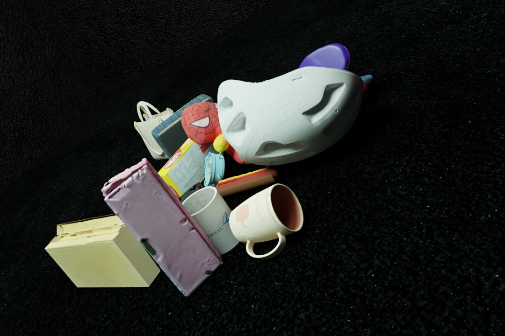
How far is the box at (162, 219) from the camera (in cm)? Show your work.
Endpoints: (119, 173), (206, 278)
Physical size ≈ 22.1 cm
Apparent size = √((206 - 119)² + (278 - 173)²) = 136 px
Focal length ≈ 430 px
Depth = focal length × physical size / apparent size = 430 × 22.1 / 136 = 69.9 cm
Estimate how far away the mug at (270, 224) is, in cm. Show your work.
Endpoints: (238, 240), (296, 196)
Physical size ≈ 12.0 cm
Apparent size = √((296 - 238)² + (240 - 196)²) = 73 px
Depth = focal length × physical size / apparent size = 430 × 12.0 / 73 = 70.7 cm
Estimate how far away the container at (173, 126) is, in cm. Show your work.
Endpoints: (207, 95), (160, 146)
Physical size ≈ 19.2 cm
Apparent size = √((207 - 160)² + (146 - 95)²) = 69 px
Depth = focal length × physical size / apparent size = 430 × 19.2 / 69 = 119.7 cm
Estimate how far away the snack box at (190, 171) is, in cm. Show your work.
Endpoints: (211, 144), (172, 188)
Physical size ≈ 14.7 cm
Apparent size = √((211 - 172)² + (188 - 144)²) = 59 px
Depth = focal length × physical size / apparent size = 430 × 14.7 / 59 = 107.1 cm
